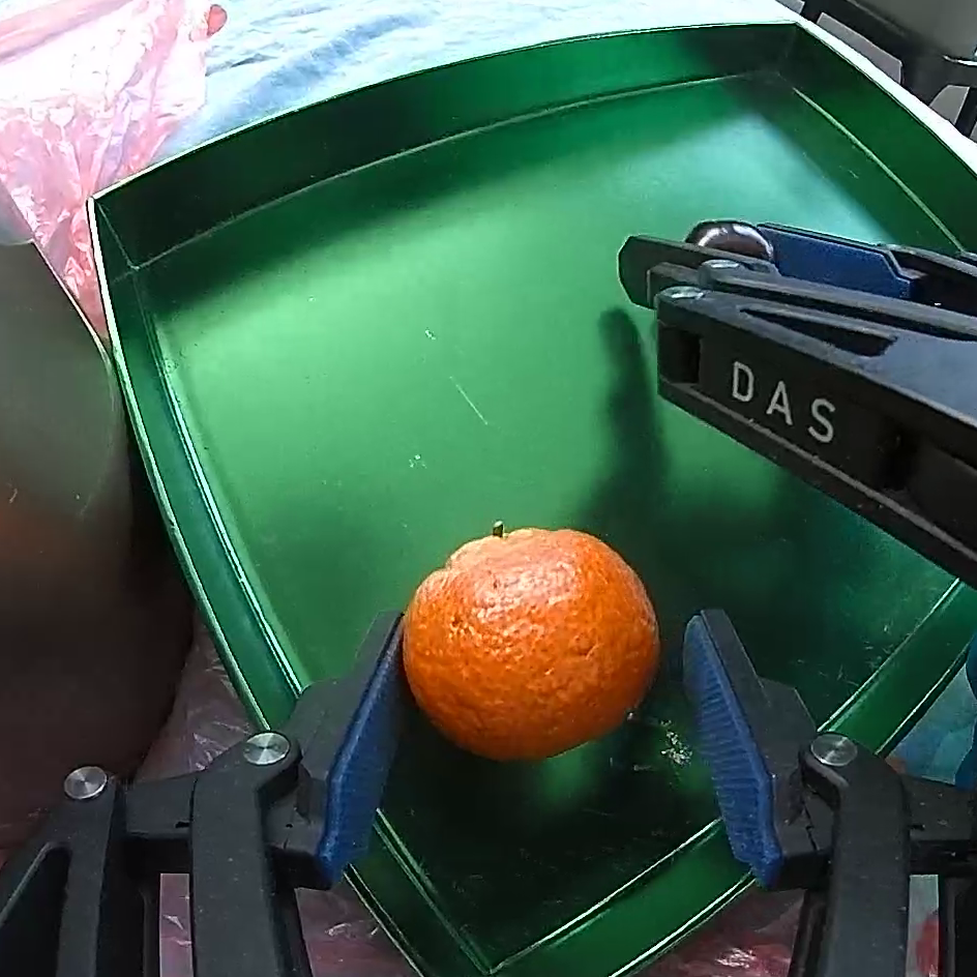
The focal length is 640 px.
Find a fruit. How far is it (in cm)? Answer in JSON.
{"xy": [532, 634], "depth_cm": 9.4}
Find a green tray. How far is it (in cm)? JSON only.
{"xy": [377, 335], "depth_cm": 16.2}
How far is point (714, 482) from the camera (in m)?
0.156
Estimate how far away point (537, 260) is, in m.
0.181
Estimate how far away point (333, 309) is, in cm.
16.4
